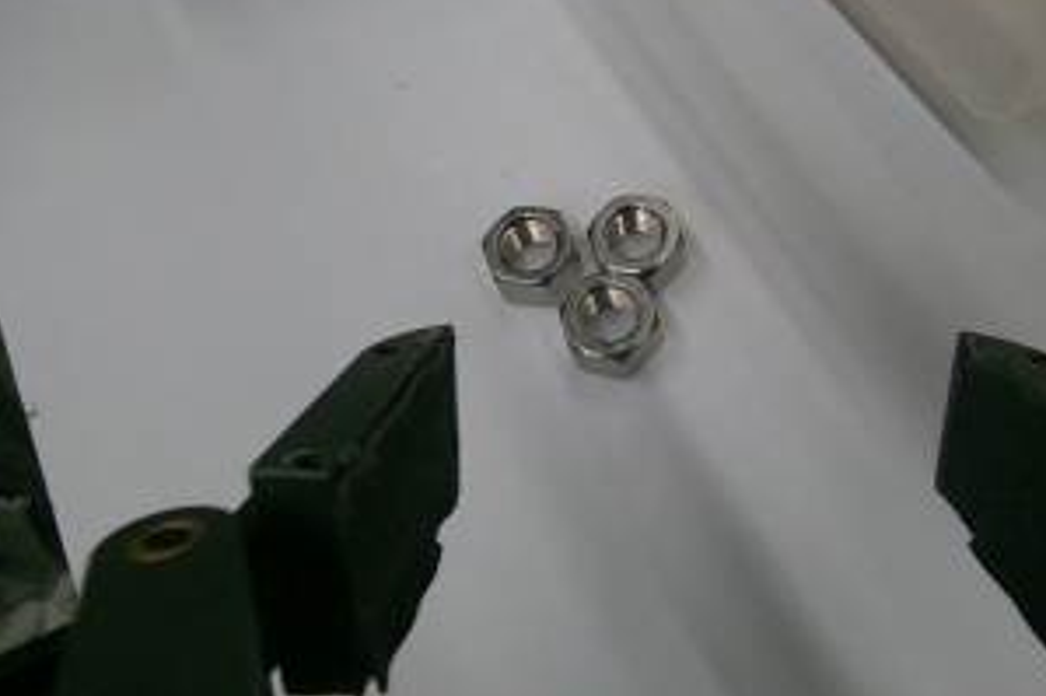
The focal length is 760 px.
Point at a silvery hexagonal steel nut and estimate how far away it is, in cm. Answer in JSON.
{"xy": [536, 264], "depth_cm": 19.1}
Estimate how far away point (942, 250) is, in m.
0.18
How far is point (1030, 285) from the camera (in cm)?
17.5
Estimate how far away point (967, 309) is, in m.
0.17
